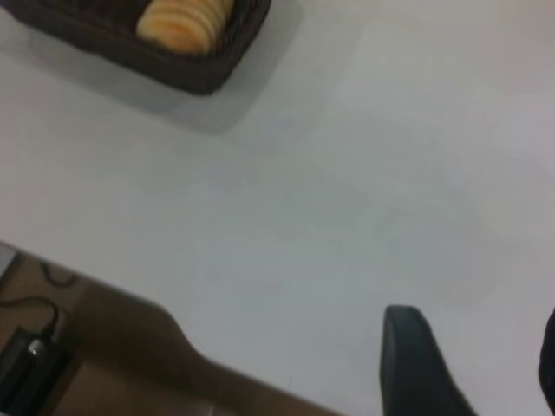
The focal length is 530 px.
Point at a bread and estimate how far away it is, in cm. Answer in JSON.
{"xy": [184, 22], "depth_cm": 42.9}
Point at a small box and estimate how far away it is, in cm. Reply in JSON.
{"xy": [25, 354], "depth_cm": 117.8}
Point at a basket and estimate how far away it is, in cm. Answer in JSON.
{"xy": [186, 74], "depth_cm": 43.3}
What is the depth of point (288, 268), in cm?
43.9
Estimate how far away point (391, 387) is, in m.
0.09
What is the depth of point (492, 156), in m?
0.49
